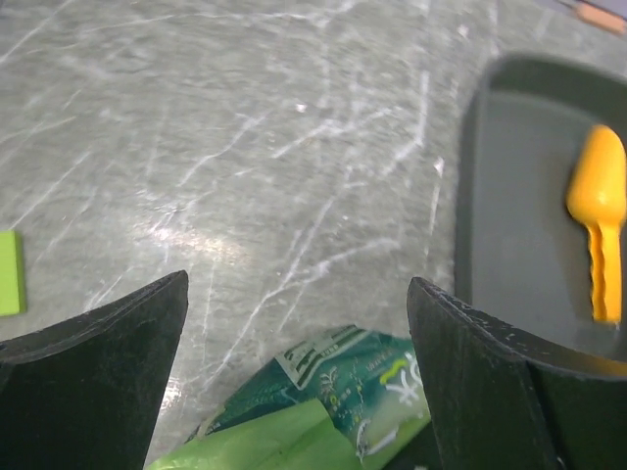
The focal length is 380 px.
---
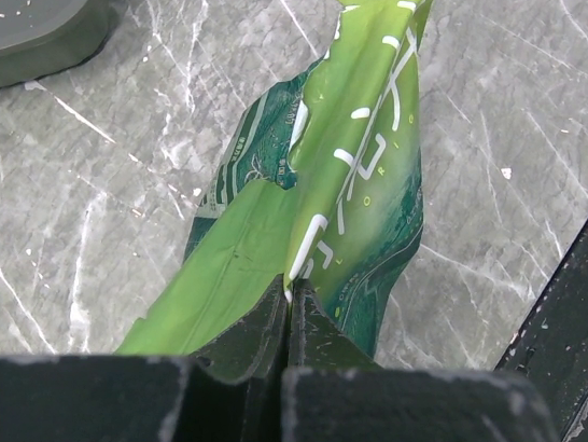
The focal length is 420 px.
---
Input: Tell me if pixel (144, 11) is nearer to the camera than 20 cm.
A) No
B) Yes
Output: A
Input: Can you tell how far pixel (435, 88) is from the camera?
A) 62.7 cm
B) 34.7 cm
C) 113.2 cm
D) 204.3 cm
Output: B
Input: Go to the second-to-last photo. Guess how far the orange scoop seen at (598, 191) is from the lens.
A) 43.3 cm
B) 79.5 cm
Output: A
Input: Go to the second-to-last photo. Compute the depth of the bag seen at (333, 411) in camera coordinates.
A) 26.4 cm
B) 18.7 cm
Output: A
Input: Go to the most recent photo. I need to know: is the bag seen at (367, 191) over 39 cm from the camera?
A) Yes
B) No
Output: B
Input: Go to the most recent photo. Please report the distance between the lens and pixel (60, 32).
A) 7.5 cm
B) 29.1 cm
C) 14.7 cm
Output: B
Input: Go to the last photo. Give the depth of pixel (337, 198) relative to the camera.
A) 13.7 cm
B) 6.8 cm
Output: A
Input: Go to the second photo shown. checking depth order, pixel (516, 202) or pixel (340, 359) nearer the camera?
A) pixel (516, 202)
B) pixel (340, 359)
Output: B
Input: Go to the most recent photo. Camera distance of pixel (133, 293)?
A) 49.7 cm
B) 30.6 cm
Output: B
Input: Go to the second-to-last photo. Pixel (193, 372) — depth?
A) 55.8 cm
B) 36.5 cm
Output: B
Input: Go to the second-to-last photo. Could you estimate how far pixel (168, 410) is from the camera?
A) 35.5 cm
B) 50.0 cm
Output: A
